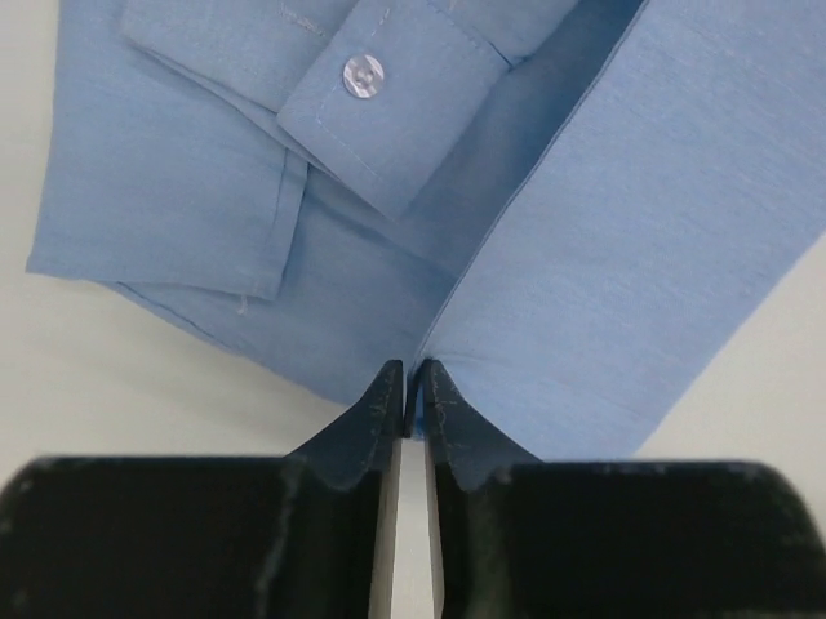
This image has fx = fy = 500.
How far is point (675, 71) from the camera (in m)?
0.137
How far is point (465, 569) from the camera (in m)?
0.056
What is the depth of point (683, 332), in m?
0.165
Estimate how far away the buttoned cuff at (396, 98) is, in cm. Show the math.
Actual size: about 4.6 cm
Endpoints: (327, 48), (455, 142)
Apparent size = sqrt((455 - 327)^2 + (142 - 48)^2) = 159 px
Depth = focal length * actual size / apparent size = 500 * 4.6 / 159 = 14.5 cm
